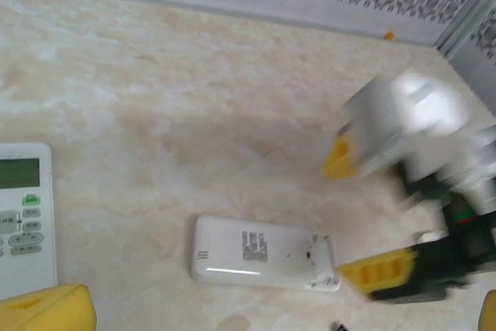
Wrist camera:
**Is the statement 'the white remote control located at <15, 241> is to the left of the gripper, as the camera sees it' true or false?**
True.

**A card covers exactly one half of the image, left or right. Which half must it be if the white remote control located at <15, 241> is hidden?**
Left.

